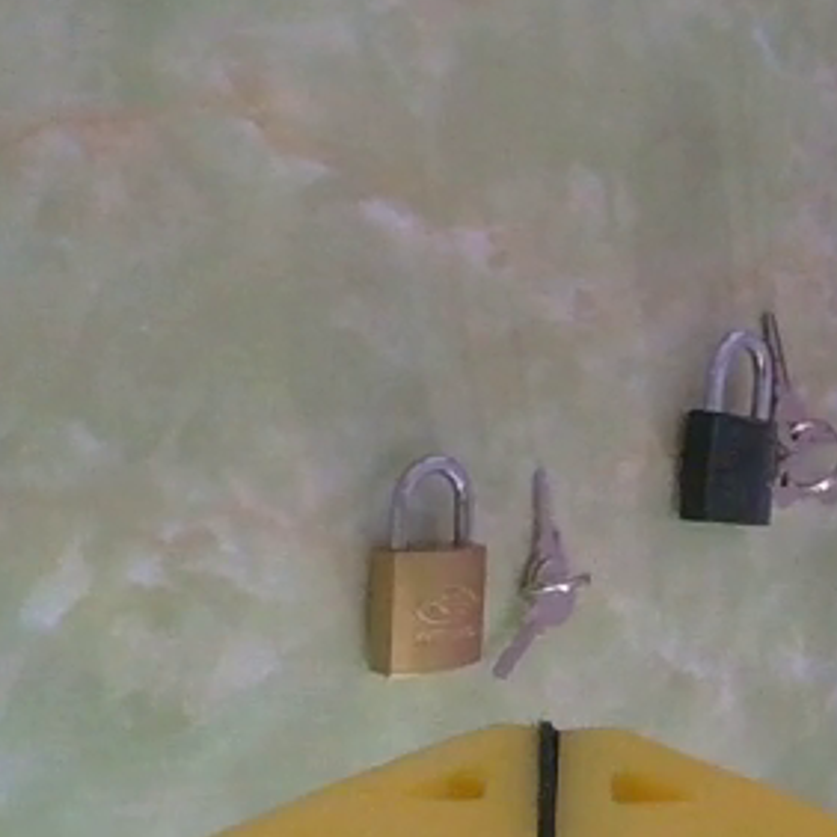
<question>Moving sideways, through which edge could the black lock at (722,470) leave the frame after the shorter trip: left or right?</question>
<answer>right</answer>
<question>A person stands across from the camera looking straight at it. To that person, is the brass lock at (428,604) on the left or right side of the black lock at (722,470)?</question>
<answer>right</answer>
